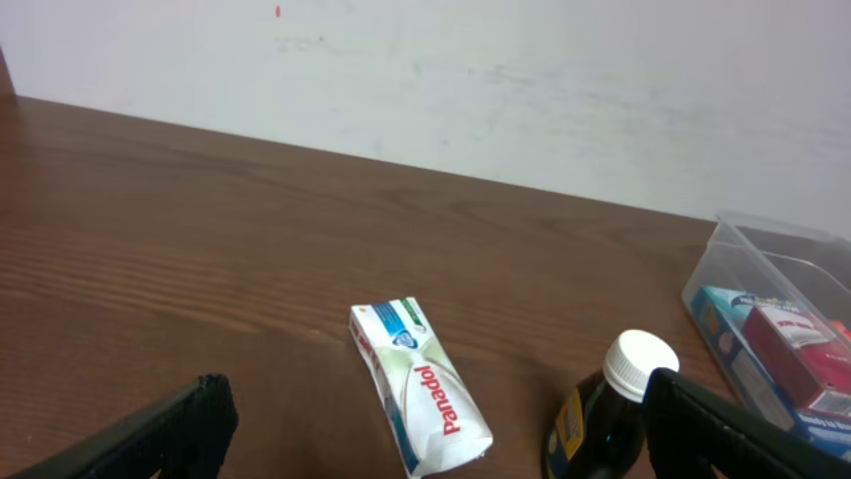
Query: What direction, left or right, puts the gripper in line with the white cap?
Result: right
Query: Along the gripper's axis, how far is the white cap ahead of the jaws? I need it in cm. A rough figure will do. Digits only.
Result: 9
